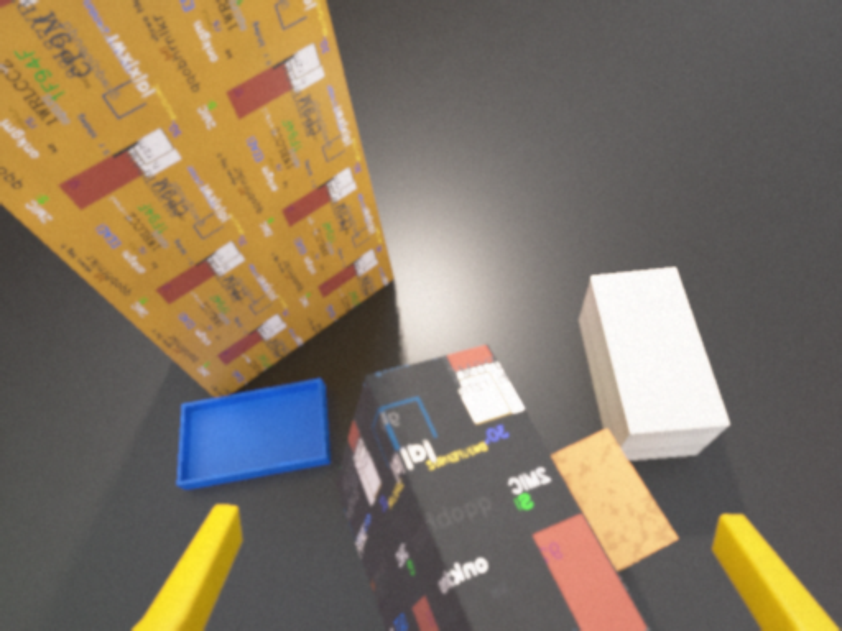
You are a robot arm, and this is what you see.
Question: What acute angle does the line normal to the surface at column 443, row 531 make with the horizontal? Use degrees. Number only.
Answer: 71

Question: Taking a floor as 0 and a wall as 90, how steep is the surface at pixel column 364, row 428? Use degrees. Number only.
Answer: 70

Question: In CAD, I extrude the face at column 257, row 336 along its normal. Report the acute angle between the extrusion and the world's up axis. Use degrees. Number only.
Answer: 90

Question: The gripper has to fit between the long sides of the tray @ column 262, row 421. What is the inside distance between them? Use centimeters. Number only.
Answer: 4

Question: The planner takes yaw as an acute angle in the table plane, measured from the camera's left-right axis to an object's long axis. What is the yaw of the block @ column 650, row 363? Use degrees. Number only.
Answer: 87

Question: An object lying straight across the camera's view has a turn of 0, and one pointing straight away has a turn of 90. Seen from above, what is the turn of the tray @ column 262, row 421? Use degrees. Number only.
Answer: 9

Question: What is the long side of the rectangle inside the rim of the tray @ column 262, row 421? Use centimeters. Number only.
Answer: 7

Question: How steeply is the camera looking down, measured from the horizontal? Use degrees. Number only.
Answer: 59

